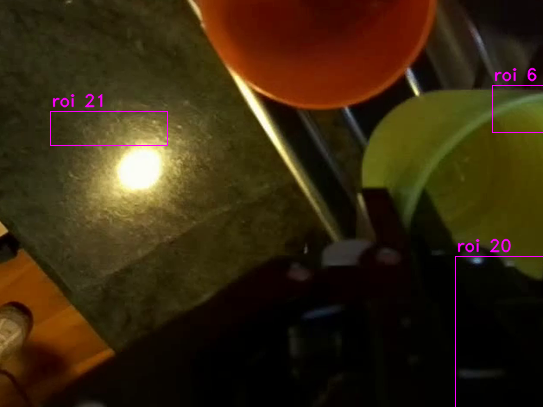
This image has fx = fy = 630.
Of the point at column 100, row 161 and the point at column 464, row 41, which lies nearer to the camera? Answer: The point at column 464, row 41
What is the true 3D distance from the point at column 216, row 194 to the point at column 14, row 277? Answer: Approx. 1382 mm
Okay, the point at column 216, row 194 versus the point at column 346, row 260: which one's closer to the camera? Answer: The point at column 346, row 260
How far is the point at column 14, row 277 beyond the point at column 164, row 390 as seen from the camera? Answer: Approx. 1526 mm
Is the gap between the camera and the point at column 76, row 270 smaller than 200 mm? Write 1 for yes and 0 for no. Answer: 0
